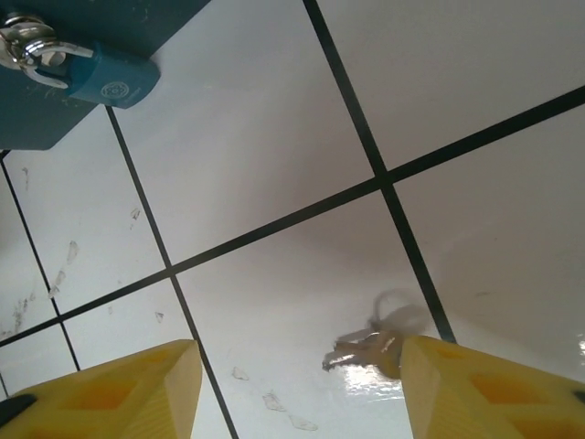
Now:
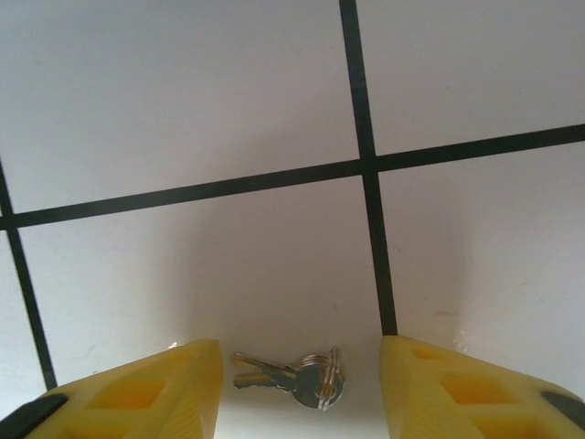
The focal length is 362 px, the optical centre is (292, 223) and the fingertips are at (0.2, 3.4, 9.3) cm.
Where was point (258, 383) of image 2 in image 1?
[341, 364]
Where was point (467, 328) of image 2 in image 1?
[507, 307]
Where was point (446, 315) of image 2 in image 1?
[486, 295]
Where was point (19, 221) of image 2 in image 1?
[174, 270]
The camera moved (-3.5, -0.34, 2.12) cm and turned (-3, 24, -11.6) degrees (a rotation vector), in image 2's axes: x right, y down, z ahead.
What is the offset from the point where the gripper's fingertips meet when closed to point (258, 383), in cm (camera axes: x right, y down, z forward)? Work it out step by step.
Match in image 1: (341, 364)
Lens distortion: small
Without the rotation = (341, 364) rotated by (3, -24, 11.6) degrees = (159, 340)
Parallax in x = 159 - 258 = -99 px
Pixels from centre = 159 - 292 = -133 px
Depth = (focal length * move right - pixels from centre * move ahead) / parallax = (362 * (-3.5) - (-133) * 2.12) / (-99) = (-1267 - (-281.96)) / (-99) = -985.04 / (-99) = 9.9 cm
Right of the camera = (x - centre x) * depth / focal length = (258 - 292) * 9.9 / 362 = -0.9 cm
Down from the camera = (y - centre y) * depth / focal length = (383 - 223) * 9.9 / 362 = 4.4 cm
From the fingertips = (right, down, depth) - fingertips = (-0.9, 4.4, 9.9) - (0.2, 3.4, 9.3) = (-1.1, 1.0, 0.6) cm
Between the fingers? maybe
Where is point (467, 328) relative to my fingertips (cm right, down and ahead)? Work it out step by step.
Match in image 1: (507, 307)
Lens distortion: small
Without the rotation = (507, 307) rotated by (3, -24, 11.6) degrees = (318, 299)
Parallax in x = 318 - 467 = -149 px
Pixels from centre = 318 - 292 = 26 px
Depth = (focal length * move right - pixels from centre * move ahead) / parallax = (362 * (-3.5) - 26 * 2.12) / (-149) = (-1267 - 55.12) / (-149) = -1322.12 / (-149) = 8.9 cm
Right of the camera = (x - centre x) * depth / focal length = (467 - 292) * 8.9 / 362 = 4.3 cm
Down from the camera = (y - centre y) * depth / focal length = (328 - 223) * 8.9 / 362 = 2.6 cm
From the fingertips = (right, down, depth) - fingertips = (4.3, 2.6, 8.9) - (0.2, 3.4, 9.3) = (4.1, -0.8, -0.4) cm
Between the fingers? maybe
